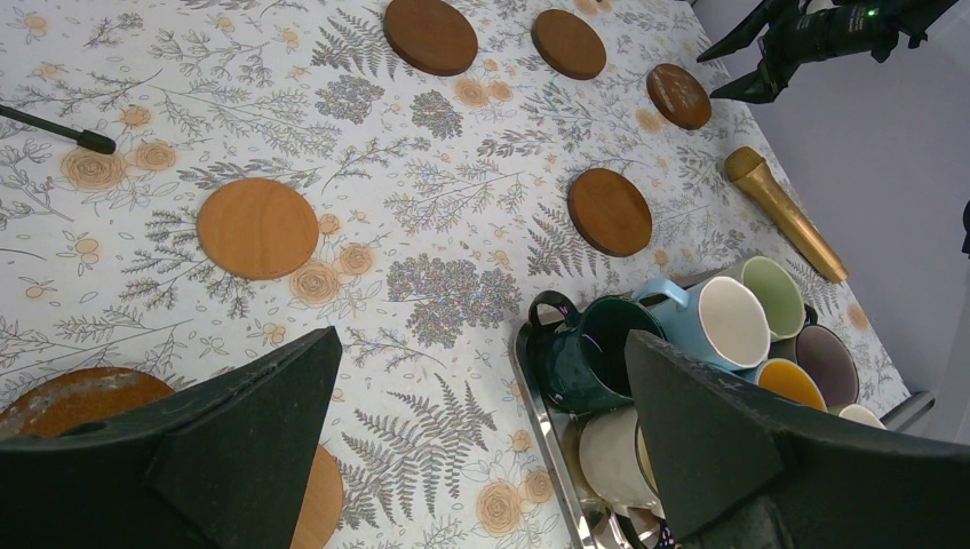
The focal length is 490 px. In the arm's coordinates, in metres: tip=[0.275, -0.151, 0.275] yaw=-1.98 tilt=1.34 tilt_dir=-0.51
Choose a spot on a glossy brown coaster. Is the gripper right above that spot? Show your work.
Glossy brown coaster: at (257, 220)
Where the gripper would land: (345, 444)
Gap right in the image ≈ -0.092 m
Gap up in the image ≈ 0.168 m
Image right, in the arm's axes = (cos(yaw), sin(yaw)) = (cos(-1.98), sin(-1.98)) = (-0.398, -0.917)
Image up, in the arm's axes = (-sin(yaw), cos(yaw)) = (0.917, -0.398)
Move = gap right × image right + gap up × image up = -0.092 × (-0.398, -0.917) + 0.168 × (0.917, -0.398) = (0.191, 0.018) m
Goal = tip + move = (0.275, -0.151) + (0.191, 0.018) = (0.466, -0.133) m
Distance to move = √(0.191² + 0.018²) = 0.192 m
Lined up (within 0.02 m)? 0.192 ≥ 0.02, so no
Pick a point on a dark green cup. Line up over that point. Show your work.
Dark green cup: at (577, 359)
Where the gripper would land: (345, 444)
Gap right in the image ≈ 0.160 m
Gap up in the image ≈ 0.063 m
Image right, in the arm's axes = (cos(yaw), sin(yaw)) = (cos(-1.98), sin(-1.98)) = (-0.398, -0.917)
Image up, in the arm's axes = (-sin(yaw), cos(yaw)) = (0.917, -0.398)
Move = gap right × image right + gap up × image up = 0.160 × (-0.398, -0.917) + 0.063 × (0.917, -0.398) = (-0.006, -0.172) m
Goal = tip + move = (0.275, -0.151) + (-0.006, -0.172) = (0.269, -0.323) m
Distance to move = √((-0.006)² + (-0.172)²) = 0.172 m
Lined up before moving (within 0.02 m)? 0.172 ≥ 0.02, so no
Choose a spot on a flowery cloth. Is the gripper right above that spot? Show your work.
Flowery cloth: at (233, 88)
Where the gripper would land: (345, 444)
Gap right in the image ≈ -0.136 m
Gap up in the image ≈ 0.299 m
Image right, in the arm's axes = (cos(yaw), sin(yaw)) = (cos(-1.98), sin(-1.98)) = (-0.398, -0.917)
Image up, in the arm's axes = (-sin(yaw), cos(yaw)) = (0.917, -0.398)
Move = gap right × image right + gap up × image up = -0.136 × (-0.398, -0.917) + 0.299 × (0.917, -0.398) = (0.328, 0.006) m
Goal = tip + move = (0.275, -0.151) + (0.328, 0.006) = (0.603, -0.145) m
Distance to move = √(0.328² + 0.006²) = 0.328 m
Lined up (within 0.02 m)? 0.328 ≥ 0.02, so no
